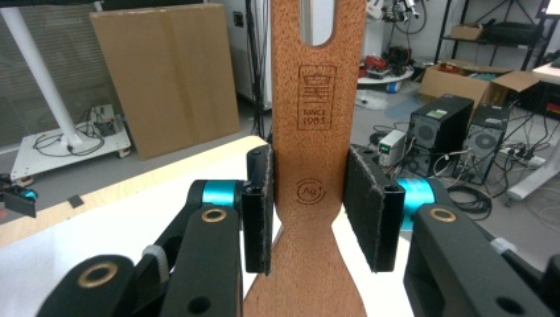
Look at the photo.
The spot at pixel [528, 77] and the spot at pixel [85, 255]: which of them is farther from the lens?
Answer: spot at pixel [528, 77]
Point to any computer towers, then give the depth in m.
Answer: [455, 139], 1.59 m
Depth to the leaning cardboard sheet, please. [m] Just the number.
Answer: 1.78
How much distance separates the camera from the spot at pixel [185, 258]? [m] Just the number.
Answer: 0.05
